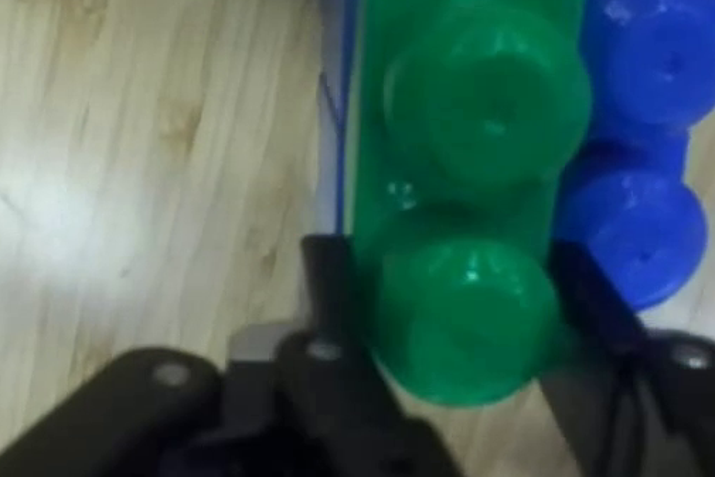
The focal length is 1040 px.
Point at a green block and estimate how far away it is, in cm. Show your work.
Location: (469, 118)
Endpoints: (347, 179), (557, 186)
Apparent size = sqrt((557 - 347)^2 + (186 - 179)^2) = 210 px
Physical size ≈ 3.0 cm
Distance = focal length * physical size / apparent size = 1040 * 3.0 / 210 = 14.9 cm
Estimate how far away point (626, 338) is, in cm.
13.4
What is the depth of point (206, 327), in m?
0.24
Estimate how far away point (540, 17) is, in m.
0.14
